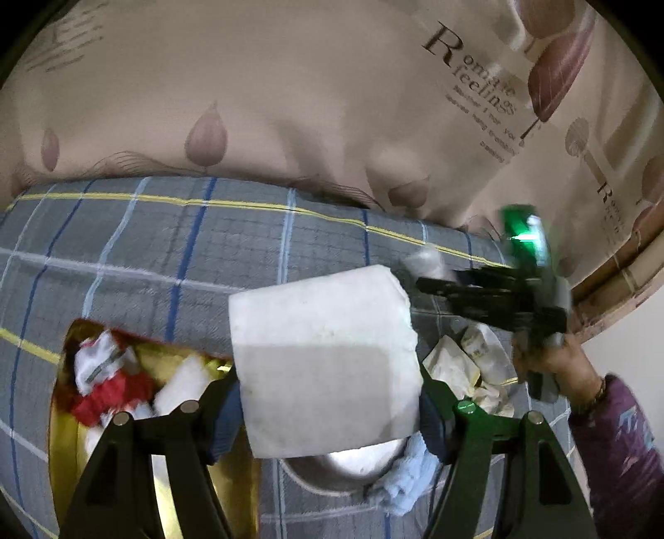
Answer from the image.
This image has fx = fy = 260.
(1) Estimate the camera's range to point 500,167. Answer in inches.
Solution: 9.6 in
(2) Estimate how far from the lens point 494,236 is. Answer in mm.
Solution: 452 mm
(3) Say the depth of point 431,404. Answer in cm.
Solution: 7.8 cm
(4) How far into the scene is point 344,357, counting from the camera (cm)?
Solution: 9.3 cm
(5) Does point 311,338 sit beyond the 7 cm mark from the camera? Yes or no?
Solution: yes
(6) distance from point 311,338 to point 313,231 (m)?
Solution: 0.227 m
